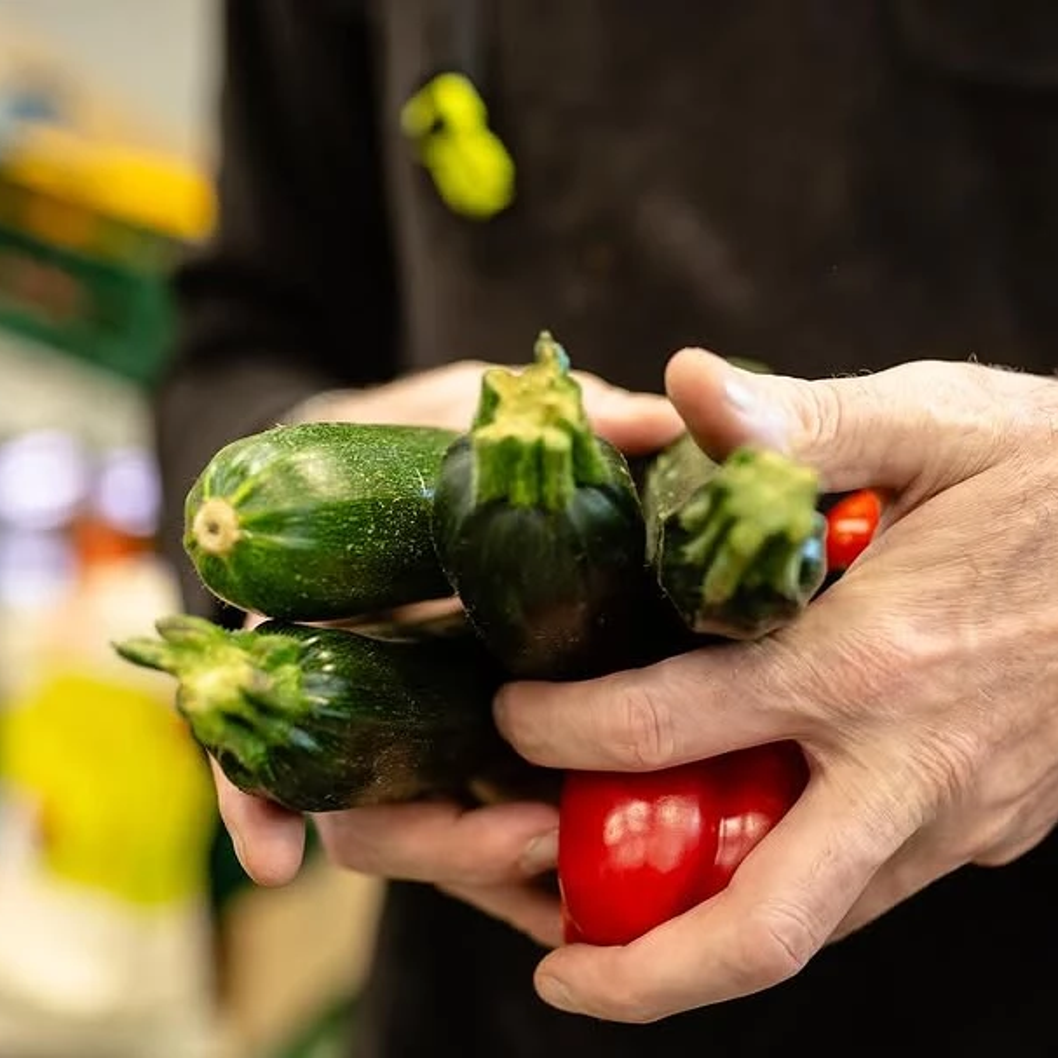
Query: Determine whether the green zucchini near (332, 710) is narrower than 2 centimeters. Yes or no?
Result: No.
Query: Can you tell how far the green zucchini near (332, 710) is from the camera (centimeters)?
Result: ~34.8 centimeters.
